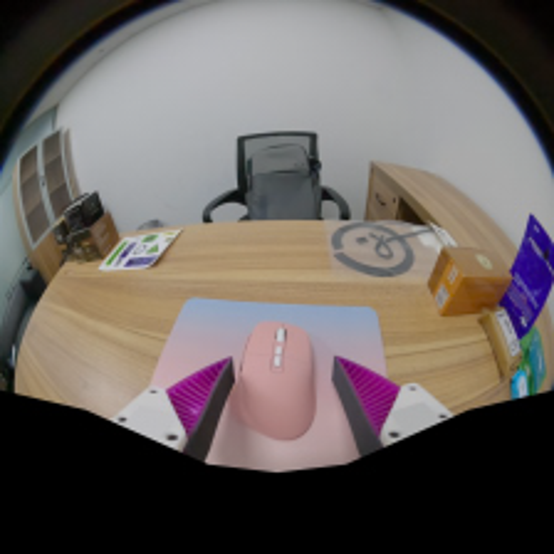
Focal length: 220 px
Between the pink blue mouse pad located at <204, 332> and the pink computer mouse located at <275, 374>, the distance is 11.9 centimetres.
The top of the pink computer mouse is 3.6 centimetres above the table.
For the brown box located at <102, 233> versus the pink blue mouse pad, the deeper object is the brown box.
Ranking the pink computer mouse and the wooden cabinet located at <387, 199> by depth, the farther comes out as the wooden cabinet.
